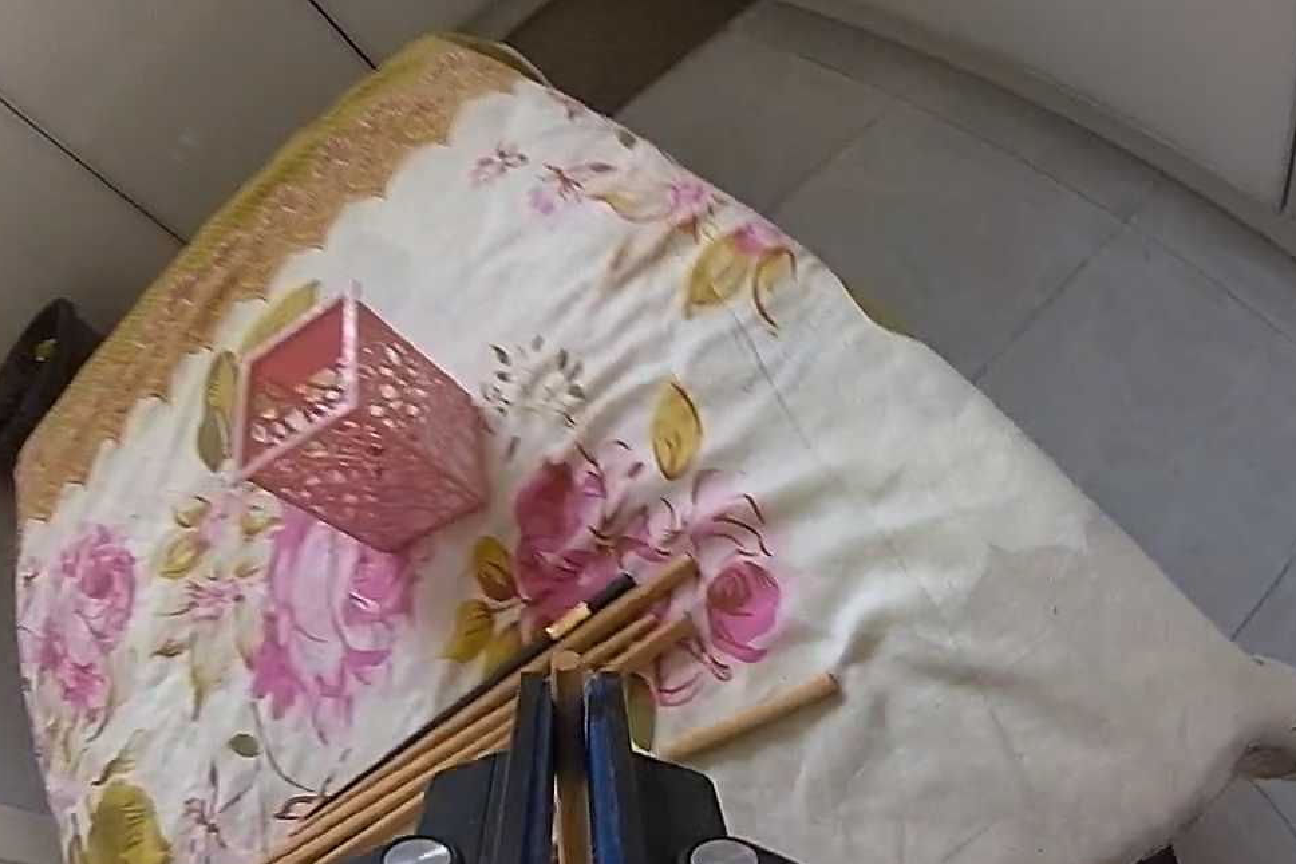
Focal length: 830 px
the pink lattice basket - width ... 13 centimetres.
camera depth of the floral cloth ... 37 centimetres.
